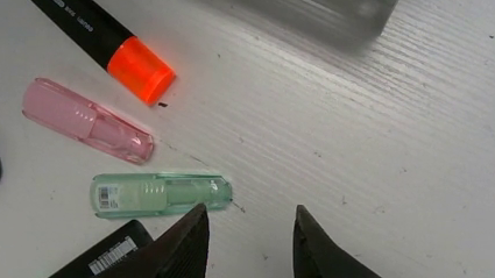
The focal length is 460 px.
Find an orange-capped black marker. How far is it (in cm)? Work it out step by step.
Location: (110, 43)
Edge pixels: (84, 51), (112, 18)
Apparent span = √((112 - 84)² + (51 - 18)²) = 43 px
True span ≈ 2.6 cm
Distance = focal length × true span / apparent span = 460 × 2.6 / 43 = 27.8 cm
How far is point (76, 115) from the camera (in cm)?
27.8
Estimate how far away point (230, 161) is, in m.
0.277
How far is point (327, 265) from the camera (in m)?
0.095
